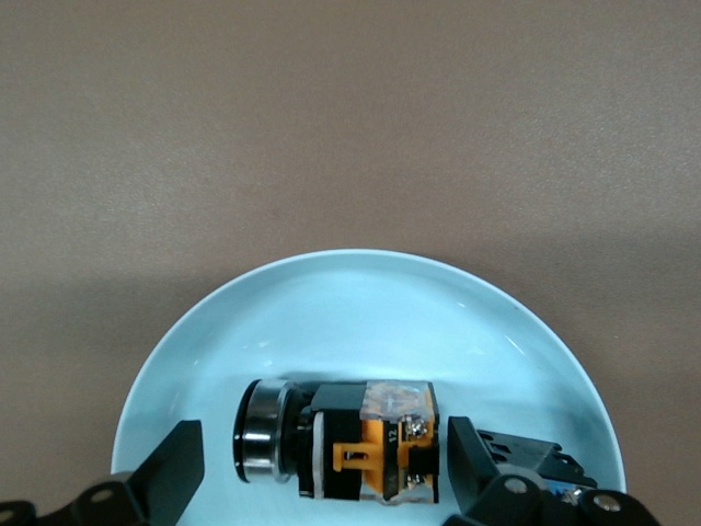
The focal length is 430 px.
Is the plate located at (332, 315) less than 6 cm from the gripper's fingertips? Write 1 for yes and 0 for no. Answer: 1
